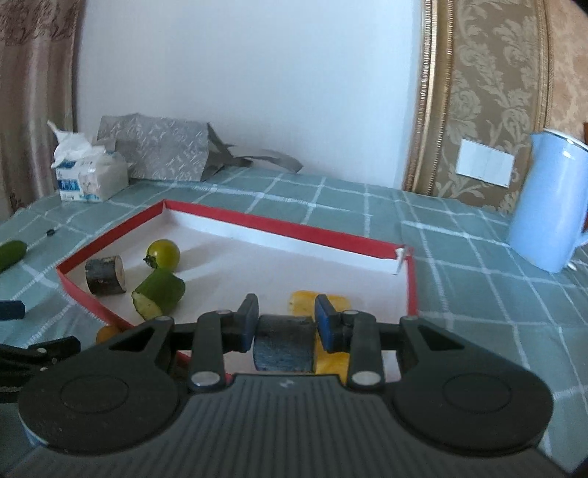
closer one (the point at 272,25, the point at 255,197) = The point at 255,197
distance from the point at 255,197 to the point at 463,332 = 37.4 cm
larger camera distance the point at 180,137 or the point at 463,332 = The point at 180,137
distance between the point at 180,137 and the point at 60,147 = 25.8 cm
camera-to-point at 138,110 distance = 79.4 cm
